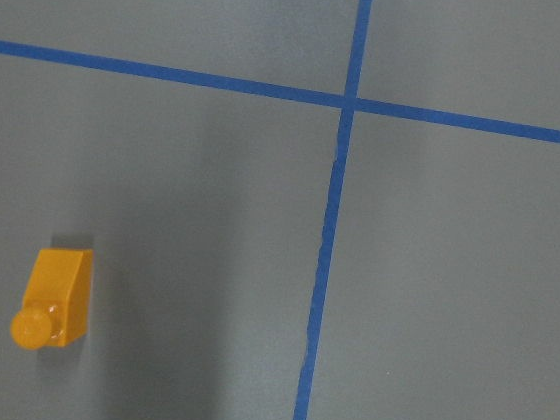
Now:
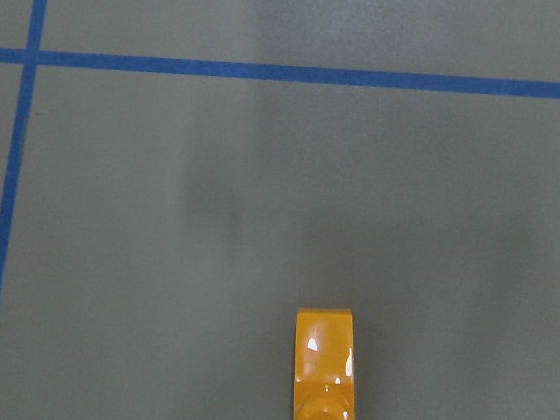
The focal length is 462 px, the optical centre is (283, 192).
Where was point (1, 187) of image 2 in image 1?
out of view
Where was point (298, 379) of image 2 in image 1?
[26, 295]
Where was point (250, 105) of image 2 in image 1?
[25, 79]
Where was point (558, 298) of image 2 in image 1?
[252, 248]
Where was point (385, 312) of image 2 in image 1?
[121, 253]
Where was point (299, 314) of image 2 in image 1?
[41, 250]
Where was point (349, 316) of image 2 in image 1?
[81, 253]
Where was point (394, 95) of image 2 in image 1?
[144, 82]
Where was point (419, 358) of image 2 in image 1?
[144, 289]
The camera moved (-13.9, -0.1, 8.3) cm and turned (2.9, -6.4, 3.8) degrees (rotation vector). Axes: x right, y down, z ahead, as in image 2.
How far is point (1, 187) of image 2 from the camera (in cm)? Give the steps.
Same point in image 1: out of view, so can't triangulate
Estimated depth ≈ 30.2 cm
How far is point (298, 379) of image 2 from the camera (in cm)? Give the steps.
Same point in image 1: (26, 295)
Lens distortion: small
Without the rotation = (26, 295) rotated by (-2.9, 6.4, -3.8) degrees = (95, 328)
Shift in x = 95 − 298 = -203 px
Pixels from centre = 95 − 283 = -188 px
Depth = (focal length × move right − pixels from centre × move ahead) ÷ shift = (462 × (-13.9) − (-188) × 8.3) ÷ (-203) = (-6421.8 − (-1560.4)) ÷ (-203) = -4861.4 ÷ (-203) = 23.9 cm
